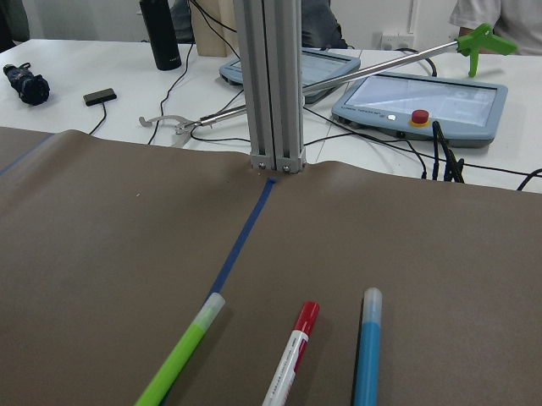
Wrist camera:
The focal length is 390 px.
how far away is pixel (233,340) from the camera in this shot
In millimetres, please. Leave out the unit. 339
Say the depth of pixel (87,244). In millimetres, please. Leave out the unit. 443
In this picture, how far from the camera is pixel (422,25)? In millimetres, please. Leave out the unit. 2095
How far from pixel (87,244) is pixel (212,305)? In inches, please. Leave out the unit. 7.2
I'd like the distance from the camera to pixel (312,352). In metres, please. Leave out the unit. 0.325
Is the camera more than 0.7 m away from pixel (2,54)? Yes
